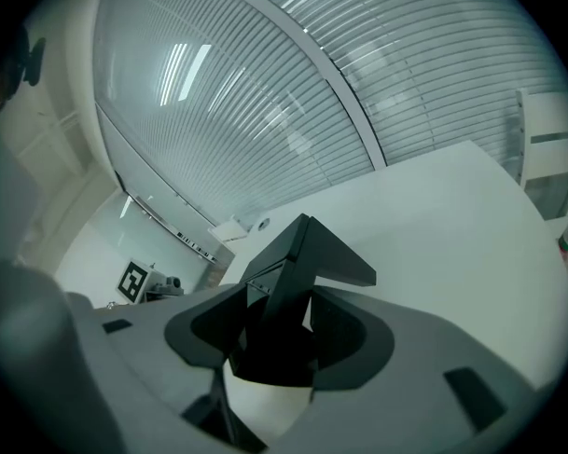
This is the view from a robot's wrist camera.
Compare point x=250, y=213 with point x=314, y=211: which one is closer to the camera?
Answer: point x=314, y=211
What's the range from the camera to point x=318, y=133?
Answer: 14 inches
Please compare point x=258, y=142 and point x=414, y=239 and say which is nearer to the camera.
Answer: point x=414, y=239
Tell me how far into the scene point x=390, y=210 sits, measured from the camera.
Answer: 9 inches
From the camera, how far is point x=289, y=133?
Answer: 15 inches
Could you work out the distance between point x=318, y=133 and point x=289, y=133?
Answer: 3 inches
